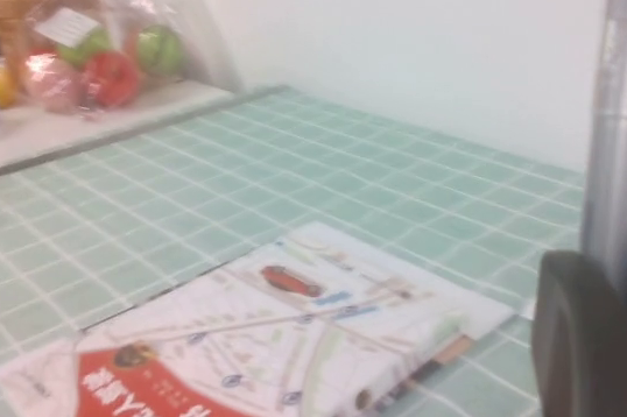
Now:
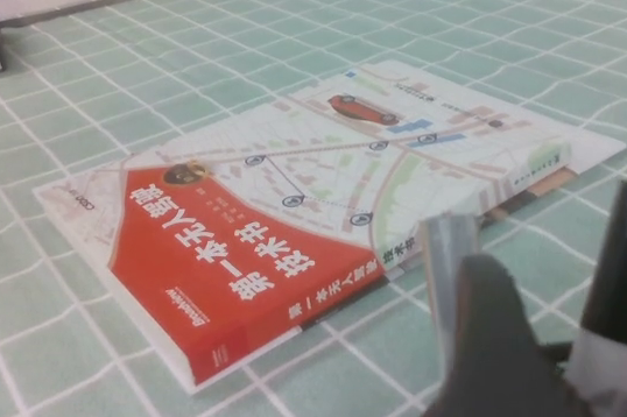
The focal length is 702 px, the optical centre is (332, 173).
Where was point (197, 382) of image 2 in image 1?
out of view
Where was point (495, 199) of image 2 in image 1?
[406, 371]
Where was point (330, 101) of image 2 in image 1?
[262, 273]
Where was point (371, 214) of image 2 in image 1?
[300, 393]
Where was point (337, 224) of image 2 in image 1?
[270, 404]
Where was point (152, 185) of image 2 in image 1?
[102, 369]
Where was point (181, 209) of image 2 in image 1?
[130, 393]
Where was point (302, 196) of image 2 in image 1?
[239, 375]
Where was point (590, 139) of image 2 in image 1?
[484, 304]
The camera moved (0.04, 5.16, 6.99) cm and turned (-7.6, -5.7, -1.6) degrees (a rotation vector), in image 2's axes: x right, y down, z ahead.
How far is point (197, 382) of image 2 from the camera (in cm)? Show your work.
Match in image 1: out of view, so can't triangulate
Depth by eye ≈ 27.8 cm
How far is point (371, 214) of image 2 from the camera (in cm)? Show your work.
Match in image 1: (300, 393)
Lens distortion: small
Corrected for the turn = (300, 393) rotated by (7.6, 5.7, 1.6) degrees = (365, 294)
Parallax in y = 294 - 214 = 80 px
Pixels from centre = 294 - 173 = 121 px
Depth = (focal length · move down - pixels from centre · move ahead) / parallax = (702 · 5.16 - 121 · 6.99) / 80 = (3622.32 - 845.79) / 80 = 2776.53 / 80 = 34.7 cm
